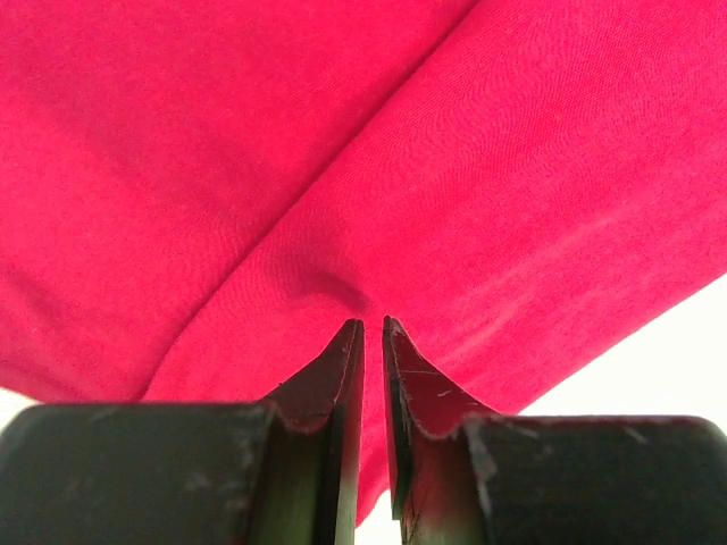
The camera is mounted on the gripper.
Behind the spot at pixel 226,434, at a greater camera distance, sits the spot at pixel 189,90, by 9.5 cm.
As far as I can tell, the spot at pixel 598,474 is 3.1 cm from the camera.
The spot at pixel 397,290 is at a depth of 15.2 cm.
Along the camera's viewing axis, the spot at pixel 479,186 is 13.9 cm out.
As far as I can tell, the spot at pixel 291,224 is 14.5 cm from the camera.
The spot at pixel 266,278 is at a depth of 15.5 cm.
